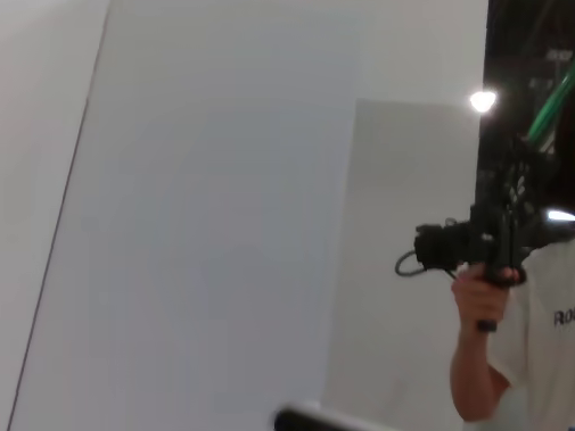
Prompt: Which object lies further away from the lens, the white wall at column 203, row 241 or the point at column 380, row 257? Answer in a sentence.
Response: Comparing the white wall at column 203, row 241 with the point at column 380, row 257, the object at greater depth is the point at column 380, row 257.

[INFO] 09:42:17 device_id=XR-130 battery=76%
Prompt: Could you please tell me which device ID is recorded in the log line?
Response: The device ID recorded in the log line is XR-130.

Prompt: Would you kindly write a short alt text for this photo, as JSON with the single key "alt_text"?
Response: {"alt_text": "A blurry view of large pale panels, with a person on the right holding up a dark handheld device."}

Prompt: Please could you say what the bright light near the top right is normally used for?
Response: It is normally used to illuminate the space around it.

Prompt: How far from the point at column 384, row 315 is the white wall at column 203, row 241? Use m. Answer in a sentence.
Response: The real-world distance between the white wall at column 203, row 241 and the point at column 384, row 315 is approximately 1.15 meters.

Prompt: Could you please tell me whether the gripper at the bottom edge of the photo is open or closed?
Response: It isn't possible to tell, because only a blurry dark tip is visible at the bottom edge.

